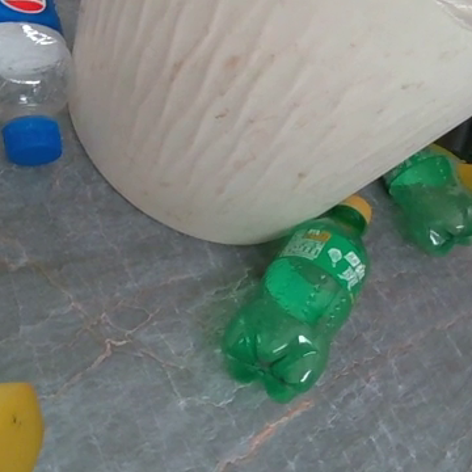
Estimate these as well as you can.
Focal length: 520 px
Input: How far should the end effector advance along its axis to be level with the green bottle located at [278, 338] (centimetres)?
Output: 15.6cm
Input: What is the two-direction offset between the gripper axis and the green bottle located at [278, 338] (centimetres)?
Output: 0.6cm to the left; 11.2cm down
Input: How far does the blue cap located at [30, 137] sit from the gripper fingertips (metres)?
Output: 0.251m
